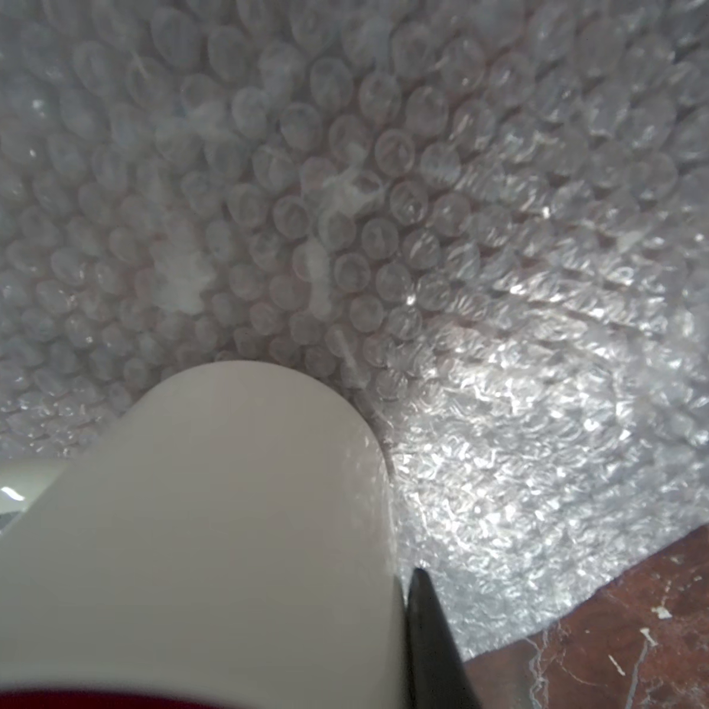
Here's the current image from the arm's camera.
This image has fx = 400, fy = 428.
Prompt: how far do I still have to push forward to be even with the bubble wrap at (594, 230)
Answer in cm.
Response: 4.0 cm.

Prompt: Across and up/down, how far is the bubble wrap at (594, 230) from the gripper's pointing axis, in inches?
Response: 2.0 in to the right, 2.7 in up.

